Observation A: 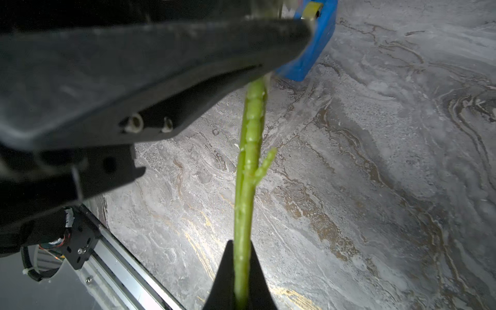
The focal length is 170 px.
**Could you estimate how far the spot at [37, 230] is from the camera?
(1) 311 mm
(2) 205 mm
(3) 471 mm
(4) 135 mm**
(1) 311 mm

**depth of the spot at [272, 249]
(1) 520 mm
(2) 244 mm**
(2) 244 mm

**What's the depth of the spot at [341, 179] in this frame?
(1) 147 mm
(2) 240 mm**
(2) 240 mm

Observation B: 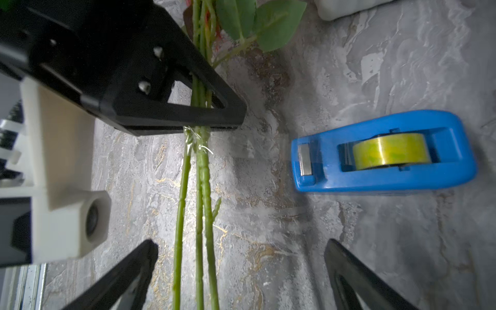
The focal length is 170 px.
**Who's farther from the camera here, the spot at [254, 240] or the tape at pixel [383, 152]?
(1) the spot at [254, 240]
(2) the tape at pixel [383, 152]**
(1) the spot at [254, 240]

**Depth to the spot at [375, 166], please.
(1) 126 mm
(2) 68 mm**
(1) 126 mm

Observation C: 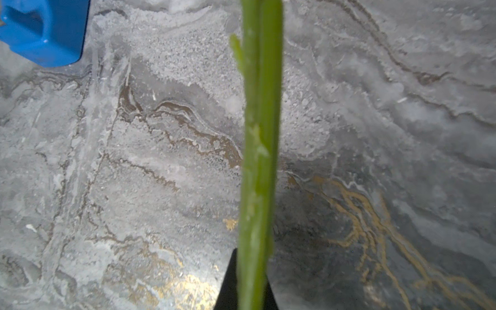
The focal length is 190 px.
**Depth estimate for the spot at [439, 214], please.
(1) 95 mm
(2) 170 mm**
(1) 95 mm

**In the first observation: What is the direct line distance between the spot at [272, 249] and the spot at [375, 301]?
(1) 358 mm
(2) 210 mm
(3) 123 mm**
(3) 123 mm

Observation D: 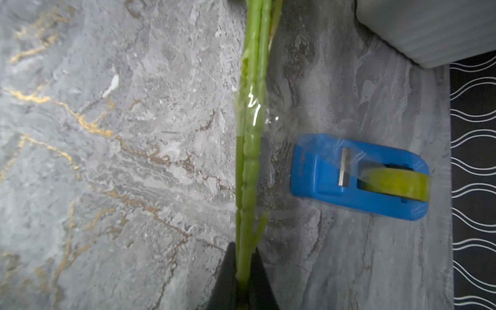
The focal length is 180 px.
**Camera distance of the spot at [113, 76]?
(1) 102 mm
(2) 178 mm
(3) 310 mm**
(1) 102 mm

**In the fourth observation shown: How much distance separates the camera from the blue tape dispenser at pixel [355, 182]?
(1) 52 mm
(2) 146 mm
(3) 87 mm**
(2) 146 mm

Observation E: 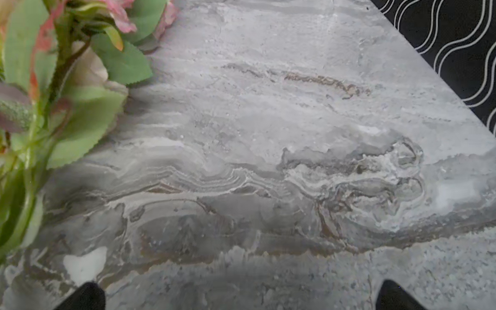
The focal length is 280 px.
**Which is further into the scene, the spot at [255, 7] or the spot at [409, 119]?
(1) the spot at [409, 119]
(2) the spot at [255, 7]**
(2) the spot at [255, 7]

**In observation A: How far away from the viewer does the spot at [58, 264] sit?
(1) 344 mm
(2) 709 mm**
(1) 344 mm

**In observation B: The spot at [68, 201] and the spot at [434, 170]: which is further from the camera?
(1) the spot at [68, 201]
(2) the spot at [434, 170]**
(2) the spot at [434, 170]

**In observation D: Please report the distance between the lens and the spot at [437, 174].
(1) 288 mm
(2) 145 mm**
(1) 288 mm

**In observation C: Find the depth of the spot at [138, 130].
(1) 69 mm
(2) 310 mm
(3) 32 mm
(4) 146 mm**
(4) 146 mm

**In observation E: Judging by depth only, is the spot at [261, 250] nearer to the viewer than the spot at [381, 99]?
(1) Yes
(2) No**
(1) Yes

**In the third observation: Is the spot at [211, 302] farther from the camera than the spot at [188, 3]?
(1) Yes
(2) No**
(2) No

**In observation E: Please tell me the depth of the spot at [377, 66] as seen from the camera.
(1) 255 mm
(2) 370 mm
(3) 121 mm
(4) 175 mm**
(1) 255 mm

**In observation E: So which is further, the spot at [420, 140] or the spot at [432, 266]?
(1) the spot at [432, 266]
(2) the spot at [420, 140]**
(2) the spot at [420, 140]

